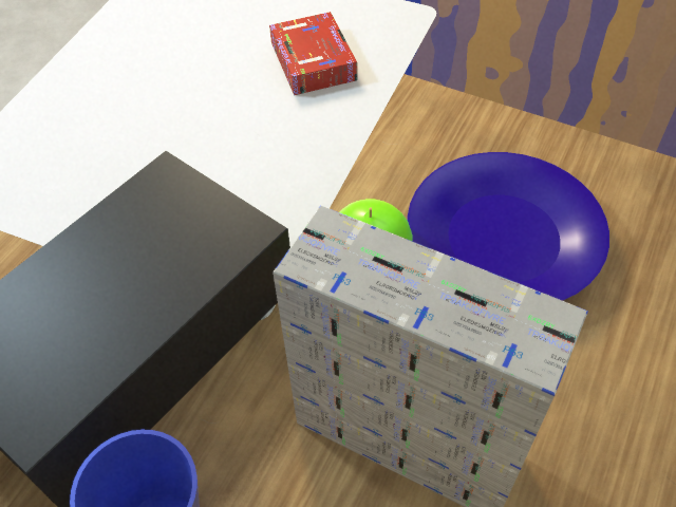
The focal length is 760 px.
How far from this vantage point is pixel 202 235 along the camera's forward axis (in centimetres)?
60.5

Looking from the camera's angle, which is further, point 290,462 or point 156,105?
point 156,105

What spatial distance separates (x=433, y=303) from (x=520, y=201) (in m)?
0.339

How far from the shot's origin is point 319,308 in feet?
1.429

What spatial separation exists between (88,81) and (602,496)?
26.18 inches

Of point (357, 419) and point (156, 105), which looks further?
point (156, 105)

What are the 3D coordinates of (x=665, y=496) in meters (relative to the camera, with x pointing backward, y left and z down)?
(-0.555, -0.240, 0.178)

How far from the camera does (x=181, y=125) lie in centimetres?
79.9

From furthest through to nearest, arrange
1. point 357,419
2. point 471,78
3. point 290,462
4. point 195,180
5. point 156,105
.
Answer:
point 471,78
point 156,105
point 195,180
point 290,462
point 357,419

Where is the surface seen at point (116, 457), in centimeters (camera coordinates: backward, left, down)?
(-51.1, 14.9, 13.8)

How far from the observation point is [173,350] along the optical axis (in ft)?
1.841

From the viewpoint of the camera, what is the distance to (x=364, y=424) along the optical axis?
529mm

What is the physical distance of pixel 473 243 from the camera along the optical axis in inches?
27.26

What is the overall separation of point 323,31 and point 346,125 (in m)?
0.128

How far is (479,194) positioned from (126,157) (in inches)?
14.02

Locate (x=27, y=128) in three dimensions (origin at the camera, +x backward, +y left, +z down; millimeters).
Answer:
(-802, 328, -132)

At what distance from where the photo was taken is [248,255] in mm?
592

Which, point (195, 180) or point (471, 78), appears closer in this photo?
point (195, 180)

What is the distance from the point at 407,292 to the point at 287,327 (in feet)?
0.304

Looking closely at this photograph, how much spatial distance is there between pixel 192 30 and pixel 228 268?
0.424m

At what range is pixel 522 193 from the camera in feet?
2.375

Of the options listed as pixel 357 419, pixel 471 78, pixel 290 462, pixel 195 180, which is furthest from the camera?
pixel 471 78

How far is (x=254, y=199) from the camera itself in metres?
0.735
